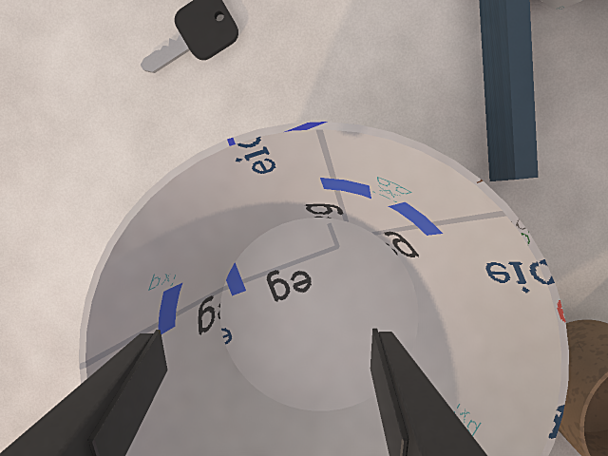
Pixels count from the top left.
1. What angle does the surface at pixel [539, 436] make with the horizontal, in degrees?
62
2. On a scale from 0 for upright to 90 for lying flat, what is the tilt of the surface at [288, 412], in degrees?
29
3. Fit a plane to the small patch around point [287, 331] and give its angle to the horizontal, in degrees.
0
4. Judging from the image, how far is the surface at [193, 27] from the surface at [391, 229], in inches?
5
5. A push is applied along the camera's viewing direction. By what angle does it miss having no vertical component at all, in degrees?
84
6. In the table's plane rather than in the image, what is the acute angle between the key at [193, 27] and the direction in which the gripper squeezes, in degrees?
30
